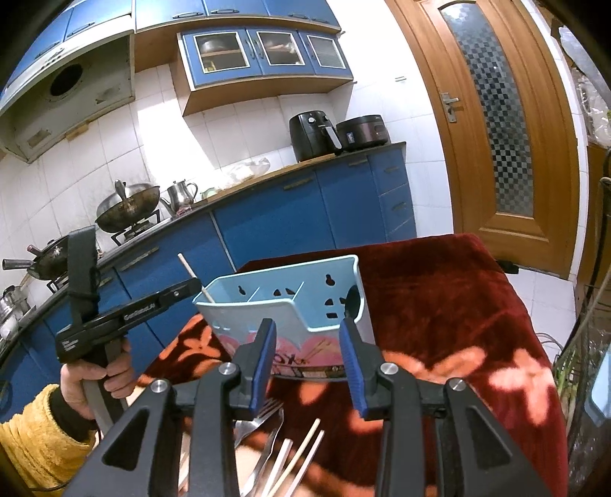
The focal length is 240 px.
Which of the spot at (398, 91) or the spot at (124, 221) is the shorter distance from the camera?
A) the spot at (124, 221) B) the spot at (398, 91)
A
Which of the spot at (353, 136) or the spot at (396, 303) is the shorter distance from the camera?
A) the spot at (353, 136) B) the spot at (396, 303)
B
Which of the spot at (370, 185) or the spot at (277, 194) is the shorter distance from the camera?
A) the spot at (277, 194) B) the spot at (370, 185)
A
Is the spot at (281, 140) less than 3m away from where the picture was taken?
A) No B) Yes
B
